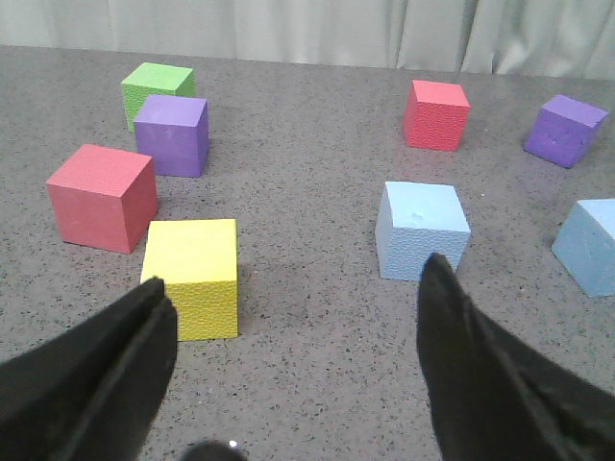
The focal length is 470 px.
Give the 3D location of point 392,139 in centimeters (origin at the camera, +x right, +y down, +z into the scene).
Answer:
(10.5, -8.7, 58.8)

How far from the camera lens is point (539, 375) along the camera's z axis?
0.245ft

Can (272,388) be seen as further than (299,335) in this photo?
No

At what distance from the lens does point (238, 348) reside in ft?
1.09

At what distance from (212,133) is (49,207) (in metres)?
0.20

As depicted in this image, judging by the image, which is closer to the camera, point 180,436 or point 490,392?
point 490,392

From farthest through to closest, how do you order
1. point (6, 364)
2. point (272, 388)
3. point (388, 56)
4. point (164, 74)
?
point (388, 56) > point (164, 74) > point (272, 388) > point (6, 364)

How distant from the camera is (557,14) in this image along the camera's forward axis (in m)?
0.74

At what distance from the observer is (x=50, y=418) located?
0.219 ft

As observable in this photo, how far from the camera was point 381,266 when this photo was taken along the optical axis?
398mm

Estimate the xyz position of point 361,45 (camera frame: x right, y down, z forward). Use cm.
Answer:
(8.5, -26.0, 75.2)

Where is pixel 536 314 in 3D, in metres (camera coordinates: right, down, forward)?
(0.184, 0.085, 0.382)

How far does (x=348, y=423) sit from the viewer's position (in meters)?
0.30

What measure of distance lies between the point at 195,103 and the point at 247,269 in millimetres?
196

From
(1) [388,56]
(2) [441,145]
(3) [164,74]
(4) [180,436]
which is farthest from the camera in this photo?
(1) [388,56]

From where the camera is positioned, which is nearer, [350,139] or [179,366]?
[179,366]

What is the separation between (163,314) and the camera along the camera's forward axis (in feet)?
0.33

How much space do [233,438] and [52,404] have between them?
0.24m

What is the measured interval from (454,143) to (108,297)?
415 mm

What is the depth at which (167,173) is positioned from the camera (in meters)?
0.48

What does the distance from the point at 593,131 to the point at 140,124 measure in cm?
49.4

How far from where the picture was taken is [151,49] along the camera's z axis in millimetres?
737

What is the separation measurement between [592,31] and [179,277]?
0.78 m
